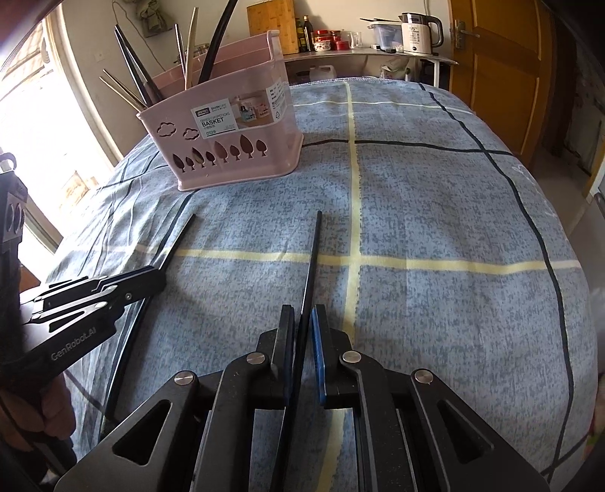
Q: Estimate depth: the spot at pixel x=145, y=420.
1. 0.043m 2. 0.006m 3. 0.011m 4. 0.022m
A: 1.
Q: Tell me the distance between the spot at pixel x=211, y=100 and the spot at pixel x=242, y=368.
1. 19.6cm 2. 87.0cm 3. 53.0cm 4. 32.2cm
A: 1.
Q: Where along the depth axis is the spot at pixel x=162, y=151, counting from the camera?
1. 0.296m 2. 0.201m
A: 2.
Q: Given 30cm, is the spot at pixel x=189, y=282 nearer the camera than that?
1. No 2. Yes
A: 2.
